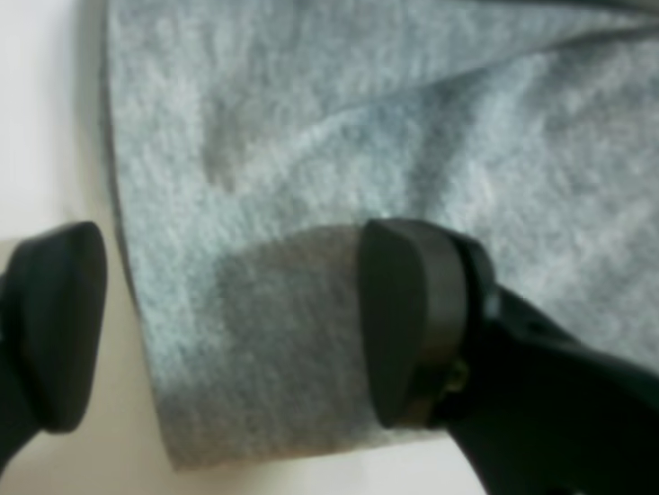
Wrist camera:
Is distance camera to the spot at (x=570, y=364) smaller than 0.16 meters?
Yes.
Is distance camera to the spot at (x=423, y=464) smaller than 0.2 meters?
Yes.
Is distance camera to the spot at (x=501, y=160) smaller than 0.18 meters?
Yes.
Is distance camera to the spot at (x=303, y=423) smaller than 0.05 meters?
No.
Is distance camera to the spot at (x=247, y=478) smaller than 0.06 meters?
No.
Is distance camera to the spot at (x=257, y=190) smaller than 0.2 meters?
Yes.
